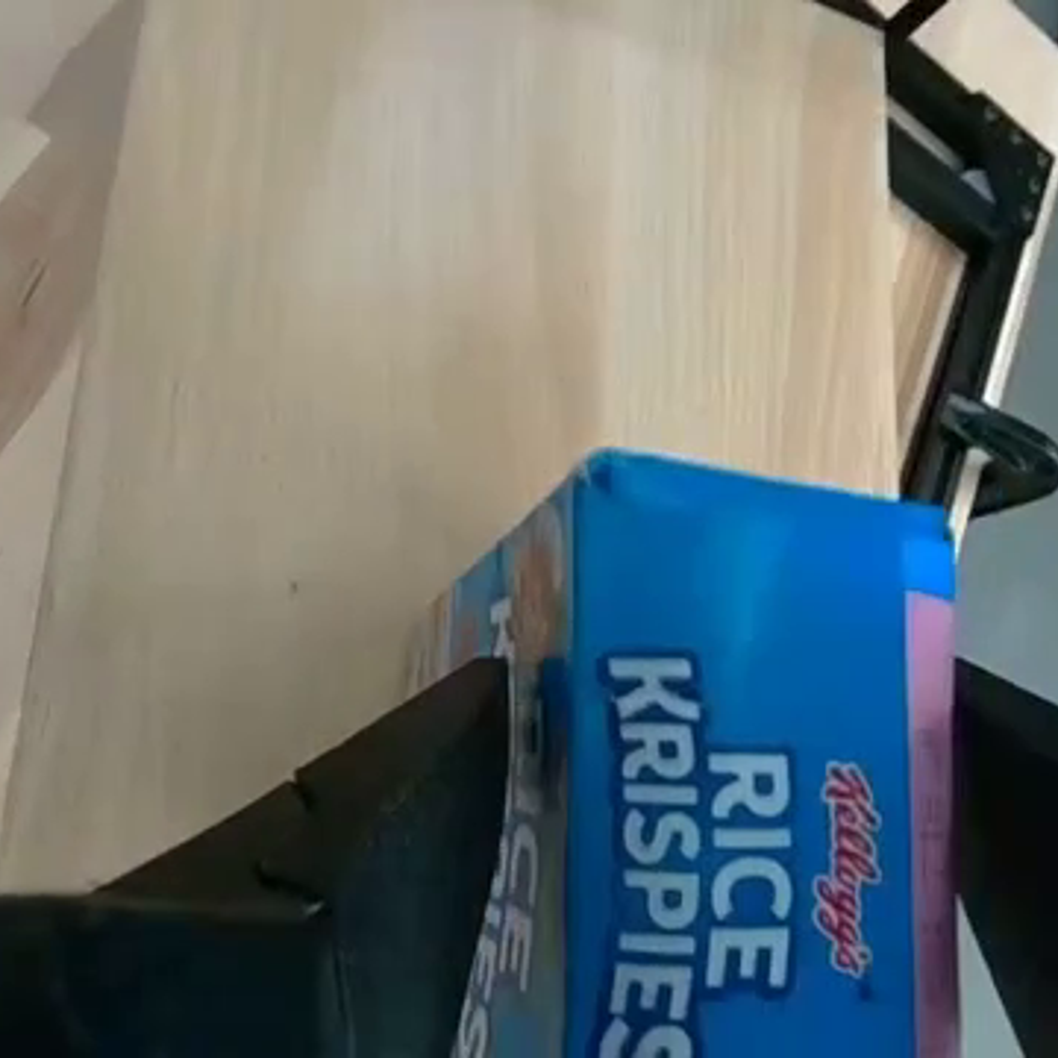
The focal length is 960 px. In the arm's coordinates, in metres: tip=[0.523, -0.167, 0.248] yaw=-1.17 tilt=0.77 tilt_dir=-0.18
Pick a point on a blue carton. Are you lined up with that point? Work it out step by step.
Blue carton: pixel (762, 733)
Where the gripper would land, going straight down: (725, 694)
Offset right in the image ~ -0.010 m (measured parallel to the ground, though from here the point appears right of the landing spot)
Offset up in the image ~ -0.006 m
Image right, in the arm's axes = (cos(yaw), sin(yaw)) = (cos(-1.17), sin(-1.17)) = (0.390, -0.921)
Image up, in the arm's axes = (-sin(yaw), cos(yaw)) = (0.921, 0.390)
Move = offset right * image right + offset up * image up = -0.010 * (0.390, -0.921) + (-0.006) * (0.921, 0.390) = (-0.009, 0.007) m
New position = tip + move = (0.523, -0.167) + (-0.009, 0.007) = (0.514, -0.160) m
Distance to move = sqrt((-0.009)**2 + 0.007**2) = 0.011 m
Lined up (within 0.02 m)? 0.011 < 0.02, so yes
